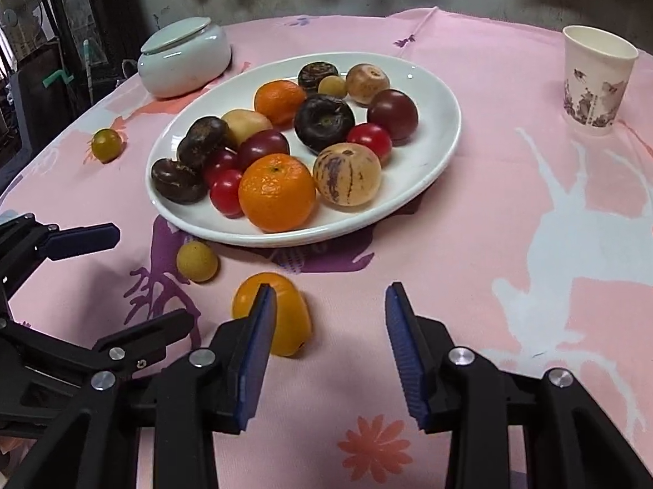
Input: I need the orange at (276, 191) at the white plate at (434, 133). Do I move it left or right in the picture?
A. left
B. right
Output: B.
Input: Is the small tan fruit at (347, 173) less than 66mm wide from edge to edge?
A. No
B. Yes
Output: B.
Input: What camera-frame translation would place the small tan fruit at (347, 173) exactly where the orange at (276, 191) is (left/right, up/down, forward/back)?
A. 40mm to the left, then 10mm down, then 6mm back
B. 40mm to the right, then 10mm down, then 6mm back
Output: A.
